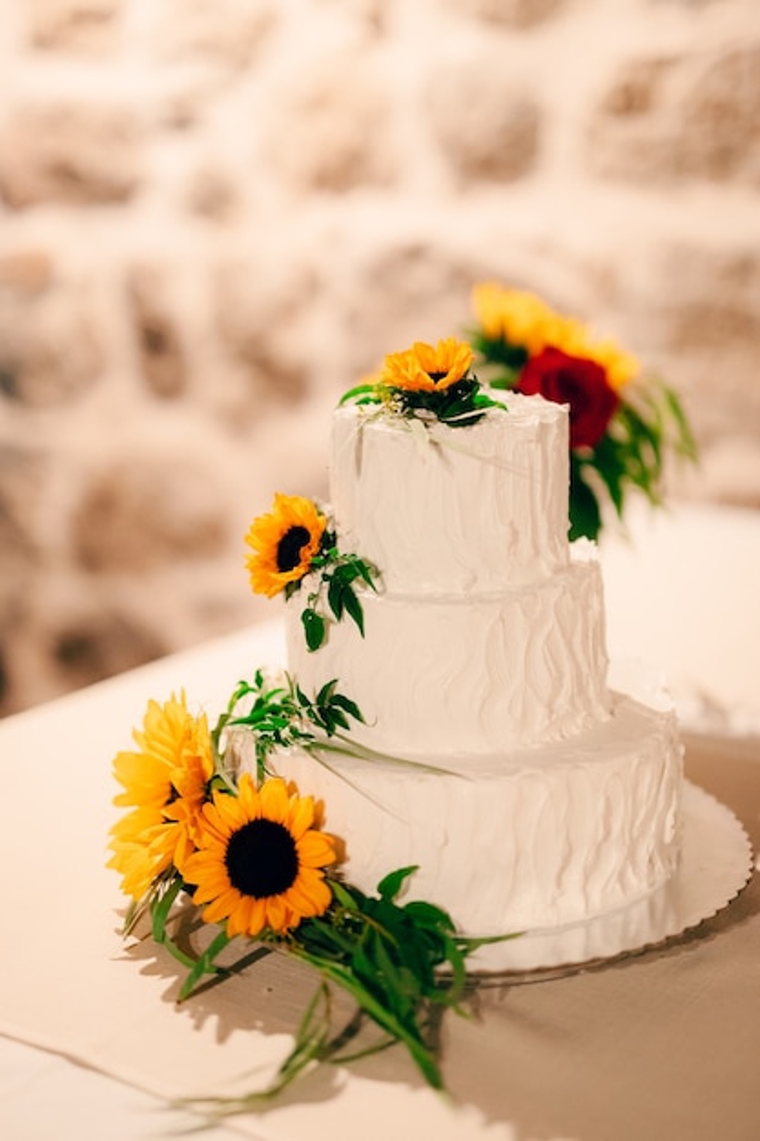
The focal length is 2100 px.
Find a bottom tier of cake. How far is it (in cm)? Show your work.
Location: (514, 822)
Endpoints: (328, 830), (678, 815)
Apparent size = √((678 - 328)² + (830 - 815)²) = 350 px
True size ≈ 22.4 cm
Distance = focal length × true size / apparent size = 2100 × 22.4 / 350 = 134.4 cm
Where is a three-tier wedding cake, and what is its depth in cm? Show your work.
Location: (478, 677)
Endpoints: (434, 376), (538, 928)
Apparent size = √((538 - 434)² + (928 - 376)²) = 562 px
True size ≈ 36.2 cm
Distance = focal length × true size / apparent size = 2100 × 36.2 / 562 = 135.3 cm
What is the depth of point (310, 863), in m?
1.307
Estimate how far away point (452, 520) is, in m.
1.338
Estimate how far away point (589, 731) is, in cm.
139.0
